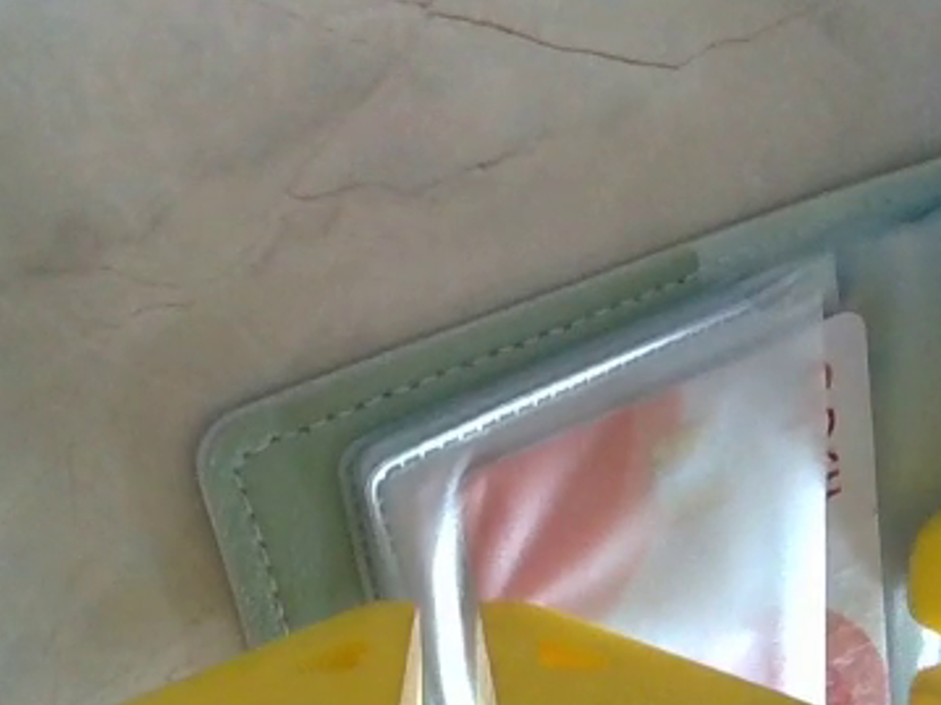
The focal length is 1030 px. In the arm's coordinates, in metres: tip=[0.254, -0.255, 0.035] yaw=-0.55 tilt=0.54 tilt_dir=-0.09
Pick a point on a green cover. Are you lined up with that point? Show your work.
Green cover: pixel (276, 473)
Going straight down, the gripper lands at: (391, 592)
Gap right in the picture ≈ -0.010 m
Gap up in the picture ≈ 0.013 m
Picture right, in the arm's axes = (cos(yaw), sin(yaw)) = (cos(-0.55), sin(-0.55)) = (0.853, -0.523)
Picture up, in the arm's axes = (-sin(yaw), cos(yaw)) = (0.523, 0.853)
Move = gap right × picture right + gap up × picture up = -0.010 × (0.853, -0.523) + 0.013 × (0.523, 0.853) = (-0.002, 0.016) m
Target = tip + move = (0.254, -0.255) + (-0.002, 0.016) = (0.252, -0.239) m
Distance to move = √((-0.002)² + 0.016²) = 0.016 m
Lined up (within 0.02 m)? 0.016 < 0.02, so yes
